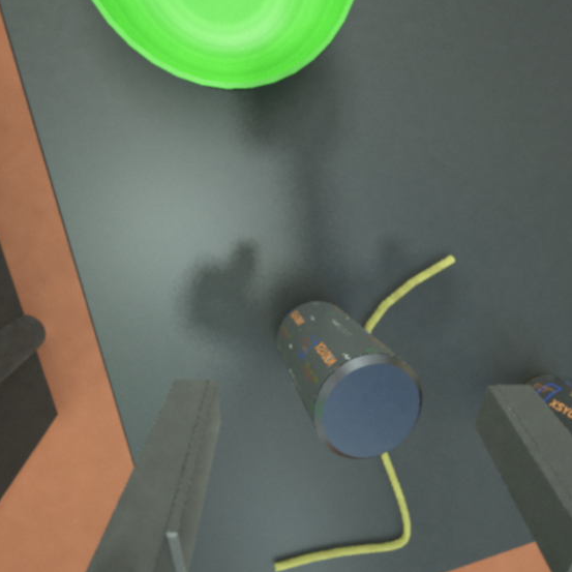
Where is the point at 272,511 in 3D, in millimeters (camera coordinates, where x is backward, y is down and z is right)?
(-363, 212, -13)

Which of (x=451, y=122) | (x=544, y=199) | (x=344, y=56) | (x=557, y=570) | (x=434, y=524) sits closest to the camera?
(x=557, y=570)

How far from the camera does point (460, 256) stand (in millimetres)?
345

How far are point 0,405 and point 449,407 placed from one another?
77.9 centimetres

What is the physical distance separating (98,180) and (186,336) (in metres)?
0.13

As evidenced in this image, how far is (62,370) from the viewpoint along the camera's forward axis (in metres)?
0.91

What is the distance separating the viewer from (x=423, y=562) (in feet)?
1.37

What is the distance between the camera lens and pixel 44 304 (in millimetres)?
873

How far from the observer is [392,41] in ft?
0.96

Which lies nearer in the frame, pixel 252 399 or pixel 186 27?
pixel 186 27

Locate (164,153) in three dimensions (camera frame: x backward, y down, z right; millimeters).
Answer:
(-277, -95, -87)

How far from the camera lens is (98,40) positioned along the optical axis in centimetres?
25.4

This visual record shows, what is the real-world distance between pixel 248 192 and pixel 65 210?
5.13 inches

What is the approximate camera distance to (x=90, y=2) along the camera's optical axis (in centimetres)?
24.9

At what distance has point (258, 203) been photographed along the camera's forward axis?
298mm

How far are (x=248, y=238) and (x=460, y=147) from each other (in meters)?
0.19

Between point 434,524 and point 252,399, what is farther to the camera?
point 434,524
